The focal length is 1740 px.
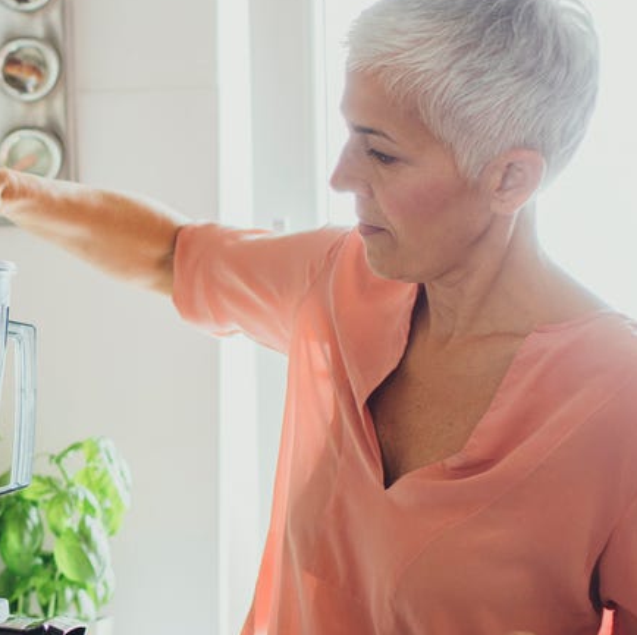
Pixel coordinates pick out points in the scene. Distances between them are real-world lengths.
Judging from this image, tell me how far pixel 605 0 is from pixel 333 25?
14.3 inches

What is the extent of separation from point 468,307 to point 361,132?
6.9 inches

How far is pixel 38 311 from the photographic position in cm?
214

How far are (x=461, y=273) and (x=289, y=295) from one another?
222mm

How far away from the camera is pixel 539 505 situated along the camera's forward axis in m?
1.34

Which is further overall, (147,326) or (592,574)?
(147,326)

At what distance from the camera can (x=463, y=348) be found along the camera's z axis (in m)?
1.47

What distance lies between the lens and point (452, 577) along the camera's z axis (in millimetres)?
1348

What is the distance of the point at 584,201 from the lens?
7.65ft

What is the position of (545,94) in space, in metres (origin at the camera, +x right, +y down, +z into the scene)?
(0.18, -0.18, 1.42)

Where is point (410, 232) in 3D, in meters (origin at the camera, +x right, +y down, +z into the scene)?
(0.07, -0.07, 1.42)

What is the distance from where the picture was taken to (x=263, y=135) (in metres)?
2.30

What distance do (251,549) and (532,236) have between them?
0.94 metres

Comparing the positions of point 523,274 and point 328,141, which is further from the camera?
point 328,141

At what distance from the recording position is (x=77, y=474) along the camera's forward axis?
2001mm

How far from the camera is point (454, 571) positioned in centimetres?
135

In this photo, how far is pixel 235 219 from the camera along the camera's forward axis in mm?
2287

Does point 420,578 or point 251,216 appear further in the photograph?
point 251,216

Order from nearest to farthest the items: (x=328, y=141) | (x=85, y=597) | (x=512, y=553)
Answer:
(x=512, y=553), (x=85, y=597), (x=328, y=141)

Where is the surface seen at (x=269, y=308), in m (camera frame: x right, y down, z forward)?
(-0.05, -0.01, 1.67)

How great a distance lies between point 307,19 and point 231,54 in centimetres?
11

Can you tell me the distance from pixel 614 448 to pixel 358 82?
36 cm

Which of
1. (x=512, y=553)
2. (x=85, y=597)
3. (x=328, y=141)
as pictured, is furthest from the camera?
(x=328, y=141)
